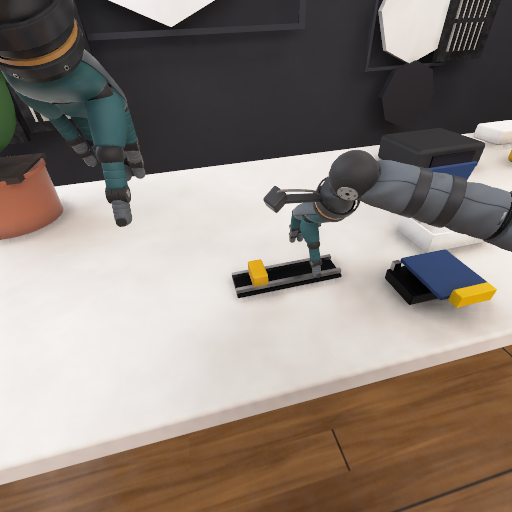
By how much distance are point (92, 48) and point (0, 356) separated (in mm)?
1963

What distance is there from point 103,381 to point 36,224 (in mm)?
592

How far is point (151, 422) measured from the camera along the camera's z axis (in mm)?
391

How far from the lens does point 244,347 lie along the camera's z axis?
47.9cm

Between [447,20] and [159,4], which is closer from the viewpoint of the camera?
[159,4]

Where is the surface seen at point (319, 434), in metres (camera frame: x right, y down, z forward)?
(0.231, 0.650, 1.060)

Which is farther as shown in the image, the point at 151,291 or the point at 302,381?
the point at 151,291

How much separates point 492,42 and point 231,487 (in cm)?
337.2

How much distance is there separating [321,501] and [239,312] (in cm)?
79.4

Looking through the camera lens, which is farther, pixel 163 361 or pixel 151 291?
pixel 151 291

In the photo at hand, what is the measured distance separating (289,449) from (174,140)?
79.88 inches

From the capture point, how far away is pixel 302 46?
198.9cm

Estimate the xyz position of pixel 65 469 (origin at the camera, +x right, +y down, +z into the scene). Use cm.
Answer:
(-66.0, 73.9, 100.7)

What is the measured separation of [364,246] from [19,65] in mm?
653

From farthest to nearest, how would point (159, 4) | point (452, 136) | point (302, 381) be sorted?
1. point (159, 4)
2. point (452, 136)
3. point (302, 381)

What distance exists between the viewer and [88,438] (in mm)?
379

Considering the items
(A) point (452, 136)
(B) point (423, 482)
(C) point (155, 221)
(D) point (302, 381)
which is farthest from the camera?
(A) point (452, 136)

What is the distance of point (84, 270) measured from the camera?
0.66 metres

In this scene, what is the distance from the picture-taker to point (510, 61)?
7.879 ft

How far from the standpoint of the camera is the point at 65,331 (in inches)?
20.54

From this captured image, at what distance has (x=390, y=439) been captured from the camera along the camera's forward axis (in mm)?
1037

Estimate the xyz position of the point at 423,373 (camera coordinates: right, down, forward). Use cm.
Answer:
(70.7, 49.6, 122.7)

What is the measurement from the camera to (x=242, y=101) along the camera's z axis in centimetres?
209.9
